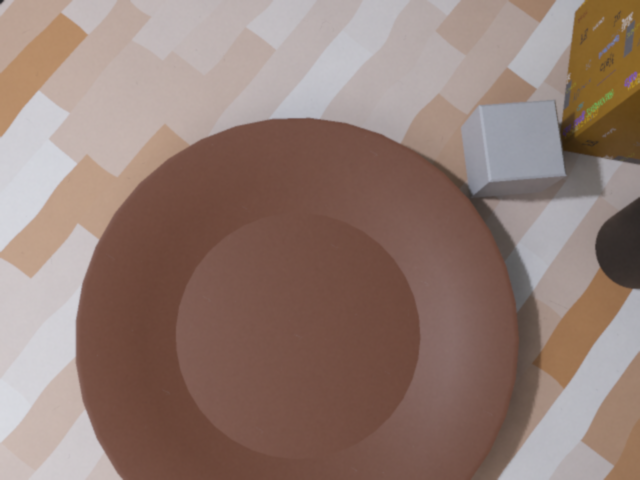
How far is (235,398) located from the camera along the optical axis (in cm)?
45.9

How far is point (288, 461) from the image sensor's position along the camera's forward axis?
0.45 m

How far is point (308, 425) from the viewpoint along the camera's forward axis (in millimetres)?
459

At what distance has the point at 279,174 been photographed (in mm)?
473

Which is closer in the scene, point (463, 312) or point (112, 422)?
point (112, 422)

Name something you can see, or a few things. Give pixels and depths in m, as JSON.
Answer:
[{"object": "plate", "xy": [296, 314], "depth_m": 0.469}]

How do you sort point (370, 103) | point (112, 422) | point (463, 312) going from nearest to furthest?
point (112, 422), point (463, 312), point (370, 103)

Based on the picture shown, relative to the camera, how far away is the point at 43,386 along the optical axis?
1.498ft

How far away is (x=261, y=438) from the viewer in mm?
456

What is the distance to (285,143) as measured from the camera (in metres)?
0.47

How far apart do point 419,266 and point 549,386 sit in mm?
105

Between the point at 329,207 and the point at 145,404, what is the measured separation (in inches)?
6.08

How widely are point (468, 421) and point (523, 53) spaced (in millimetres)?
232

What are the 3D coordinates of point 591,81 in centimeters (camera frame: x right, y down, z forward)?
(15.6, -9.1, 46.0)

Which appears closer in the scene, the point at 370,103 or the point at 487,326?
the point at 487,326

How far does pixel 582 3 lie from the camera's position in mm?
502

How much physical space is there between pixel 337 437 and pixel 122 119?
0.746ft

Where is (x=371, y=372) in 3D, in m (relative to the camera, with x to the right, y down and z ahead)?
(0.030, 0.077, 0.466)
